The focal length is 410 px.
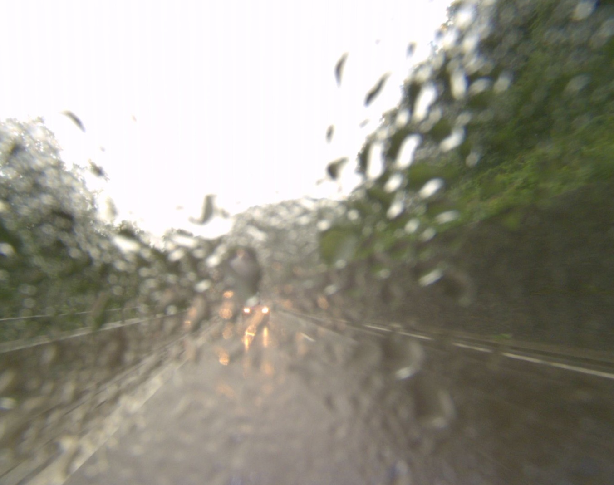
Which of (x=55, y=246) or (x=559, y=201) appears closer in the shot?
(x=559, y=201)

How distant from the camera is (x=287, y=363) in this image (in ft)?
31.4

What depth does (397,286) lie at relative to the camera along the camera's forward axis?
24.0m

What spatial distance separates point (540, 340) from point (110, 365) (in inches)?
437

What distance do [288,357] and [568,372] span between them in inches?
234

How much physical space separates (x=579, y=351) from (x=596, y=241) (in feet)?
9.54

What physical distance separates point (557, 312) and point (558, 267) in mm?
1343

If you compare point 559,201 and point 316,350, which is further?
point 559,201

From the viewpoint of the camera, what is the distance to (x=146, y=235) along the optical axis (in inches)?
2672

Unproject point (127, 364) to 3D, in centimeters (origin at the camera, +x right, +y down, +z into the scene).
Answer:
(-415, 278, 873)

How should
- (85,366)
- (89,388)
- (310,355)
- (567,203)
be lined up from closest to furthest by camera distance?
(89,388), (85,366), (310,355), (567,203)

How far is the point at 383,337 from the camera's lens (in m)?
16.5

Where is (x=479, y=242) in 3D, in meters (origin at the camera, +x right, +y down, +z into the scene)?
(6.49, 0.15, 17.25)

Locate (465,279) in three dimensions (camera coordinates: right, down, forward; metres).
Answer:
(6.03, 1.58, 17.15)

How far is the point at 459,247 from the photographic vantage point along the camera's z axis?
61.1 feet

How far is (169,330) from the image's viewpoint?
16.0 m

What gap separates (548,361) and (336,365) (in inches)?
193

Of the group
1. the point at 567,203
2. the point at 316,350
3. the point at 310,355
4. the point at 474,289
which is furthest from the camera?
the point at 474,289

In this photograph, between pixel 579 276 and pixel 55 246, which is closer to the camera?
pixel 579 276

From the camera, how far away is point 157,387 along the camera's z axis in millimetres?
7150

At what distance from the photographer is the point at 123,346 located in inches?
395

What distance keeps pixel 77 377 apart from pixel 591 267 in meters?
12.2

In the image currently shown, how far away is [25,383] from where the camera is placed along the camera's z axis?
5.24m
